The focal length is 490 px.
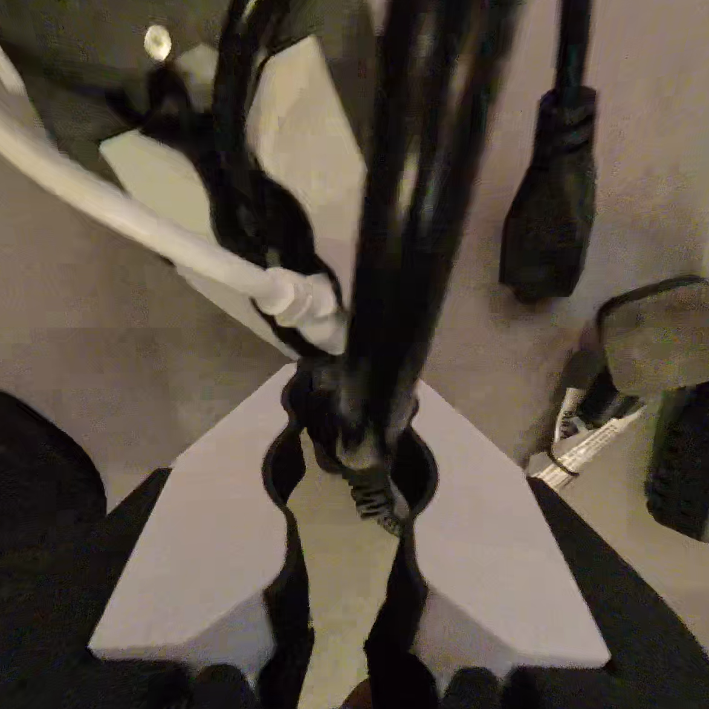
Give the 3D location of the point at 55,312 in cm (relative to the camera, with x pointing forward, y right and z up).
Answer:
(26.8, -16.3, 1.9)

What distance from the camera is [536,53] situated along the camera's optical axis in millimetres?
211

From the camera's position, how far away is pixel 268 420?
4.16 inches

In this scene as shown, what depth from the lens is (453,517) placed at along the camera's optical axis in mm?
80

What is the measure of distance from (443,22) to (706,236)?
0.617ft

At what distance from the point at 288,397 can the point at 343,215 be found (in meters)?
0.064

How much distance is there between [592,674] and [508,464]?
42mm

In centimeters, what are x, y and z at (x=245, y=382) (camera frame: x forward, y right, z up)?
(24.0, -5.4, -1.7)

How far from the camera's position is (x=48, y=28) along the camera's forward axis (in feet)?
0.429

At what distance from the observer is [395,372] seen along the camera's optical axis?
0.074 meters

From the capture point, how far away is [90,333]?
0.861 feet

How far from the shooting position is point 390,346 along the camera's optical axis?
0.070m

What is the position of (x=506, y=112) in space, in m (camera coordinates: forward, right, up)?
(0.213, 0.060, 0.093)

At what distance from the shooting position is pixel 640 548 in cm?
19.5

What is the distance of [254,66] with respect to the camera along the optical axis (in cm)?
12.1
